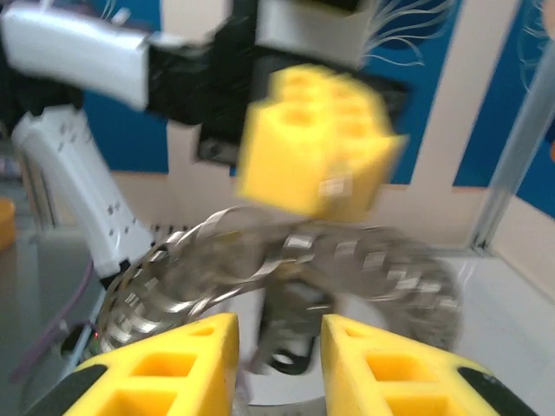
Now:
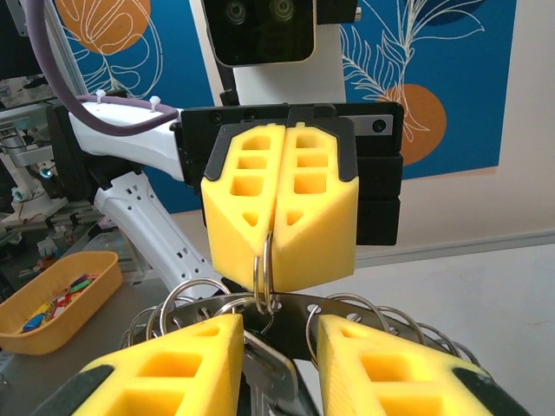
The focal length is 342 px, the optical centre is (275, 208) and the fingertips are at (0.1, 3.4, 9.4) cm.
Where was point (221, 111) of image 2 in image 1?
[249, 42]
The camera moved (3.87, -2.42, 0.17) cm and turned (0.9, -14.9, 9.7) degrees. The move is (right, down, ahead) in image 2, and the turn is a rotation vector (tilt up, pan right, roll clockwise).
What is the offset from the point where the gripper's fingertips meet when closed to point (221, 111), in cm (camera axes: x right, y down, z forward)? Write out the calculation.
Match in image 1: (249, 42)
Lens distortion: small
Without the rotation = (249, 42) rotated by (-0.9, 14.9, -9.7) degrees = (311, 47)
Disparity in x = 311 - 221 = 90 px
Pixels from centre = 311 - 275 = 36 px
Depth = (focal length * move right - pixels from centre * move ahead) / disparity = (342 * 3.87 - 36 * 0.17) / 90 = (1323.54 - 6.12) / 90 = 1317.42 / 90 = 14.6 cm
Right of the camera = (x - centre x) * depth / focal length = (221 - 275) * 14.6 / 342 = -2.3 cm
Down from the camera = (y - centre y) * depth / focal length = (111 - 208) * 14.6 / 342 = -4.1 cm
Offset = (right, down, depth) - fingertips = (-2.3, -4.1, 14.6) - (0.1, 3.4, 9.4) = (-2.4, -7.5, 5.2) cm
Between the fingers? no
